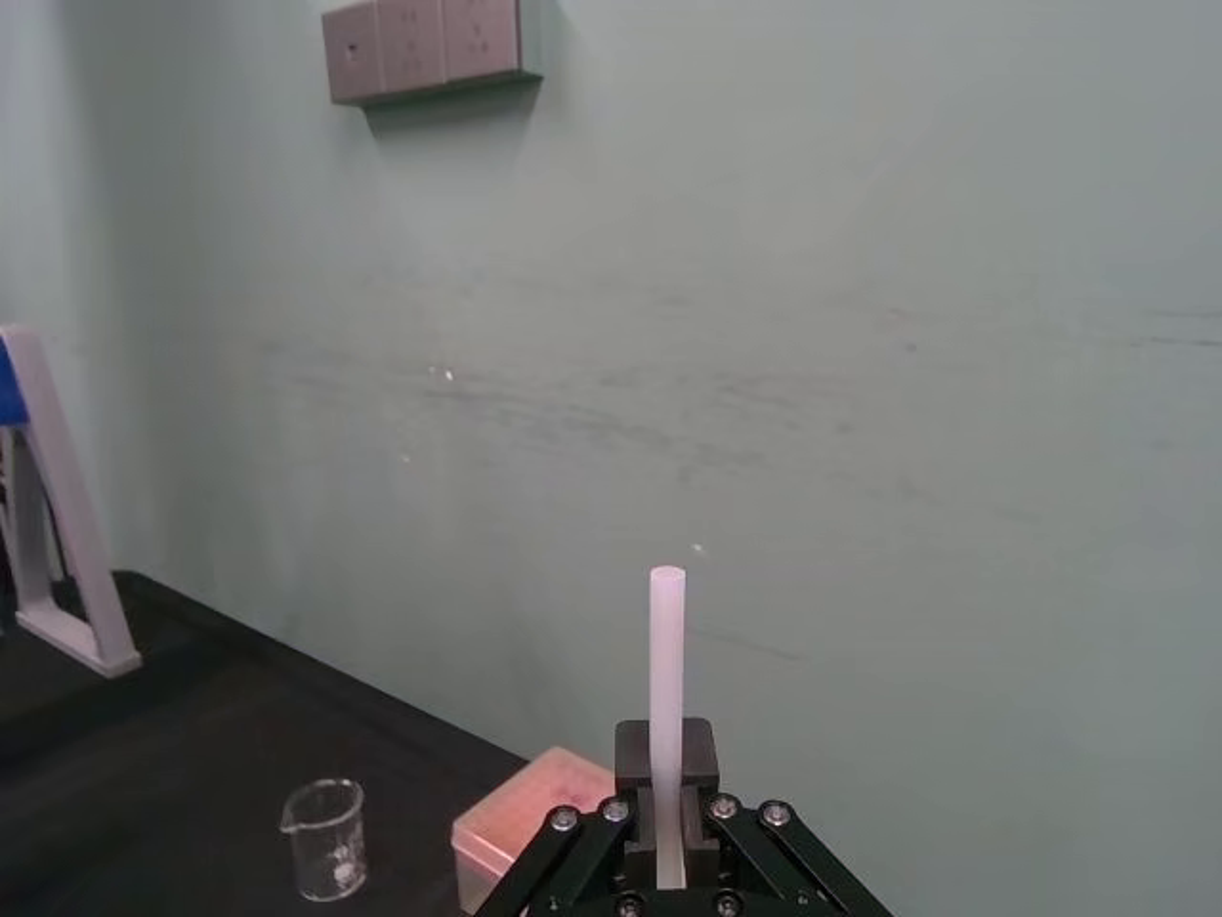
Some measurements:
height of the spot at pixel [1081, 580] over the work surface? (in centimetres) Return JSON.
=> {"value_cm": 11.8}
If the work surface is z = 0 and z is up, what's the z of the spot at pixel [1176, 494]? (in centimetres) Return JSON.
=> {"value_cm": 19.3}
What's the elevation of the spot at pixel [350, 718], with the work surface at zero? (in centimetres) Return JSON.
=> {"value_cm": 0.0}
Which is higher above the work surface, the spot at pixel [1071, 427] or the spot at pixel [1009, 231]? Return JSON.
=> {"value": "spot at pixel [1009, 231]"}
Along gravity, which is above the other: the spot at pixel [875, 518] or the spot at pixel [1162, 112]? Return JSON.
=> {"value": "spot at pixel [1162, 112]"}
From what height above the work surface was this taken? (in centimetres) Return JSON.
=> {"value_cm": 33.8}
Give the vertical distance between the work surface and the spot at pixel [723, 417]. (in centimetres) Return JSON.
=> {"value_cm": 19.7}
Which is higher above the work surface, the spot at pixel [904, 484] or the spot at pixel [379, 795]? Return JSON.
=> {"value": "spot at pixel [904, 484]"}
